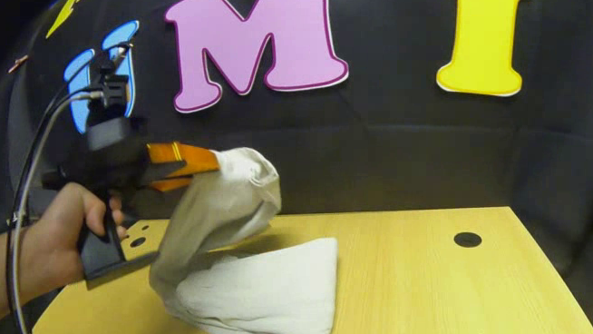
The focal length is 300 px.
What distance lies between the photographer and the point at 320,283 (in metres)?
0.38

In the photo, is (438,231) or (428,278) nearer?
(428,278)

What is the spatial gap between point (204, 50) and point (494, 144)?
2.011ft

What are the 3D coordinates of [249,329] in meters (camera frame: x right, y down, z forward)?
(-0.080, 0.239, 0.337)

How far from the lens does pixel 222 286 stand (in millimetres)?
408

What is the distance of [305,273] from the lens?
40.6 cm

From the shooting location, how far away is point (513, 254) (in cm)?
36.8

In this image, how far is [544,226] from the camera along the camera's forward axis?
0.47 m

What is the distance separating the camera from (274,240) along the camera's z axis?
608mm

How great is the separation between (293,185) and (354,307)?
0.34m

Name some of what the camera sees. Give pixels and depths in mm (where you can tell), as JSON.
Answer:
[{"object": "cable", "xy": [32, 160]}, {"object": "wooden table", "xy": [401, 312], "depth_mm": 328}]

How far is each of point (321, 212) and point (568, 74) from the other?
63.6 centimetres

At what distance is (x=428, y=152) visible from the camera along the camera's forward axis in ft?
1.69

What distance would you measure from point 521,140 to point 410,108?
23.5 cm

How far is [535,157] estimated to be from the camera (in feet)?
1.43

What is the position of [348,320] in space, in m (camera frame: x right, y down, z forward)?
(0.061, 0.236, 0.340)

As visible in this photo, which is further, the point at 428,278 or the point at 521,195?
the point at 521,195
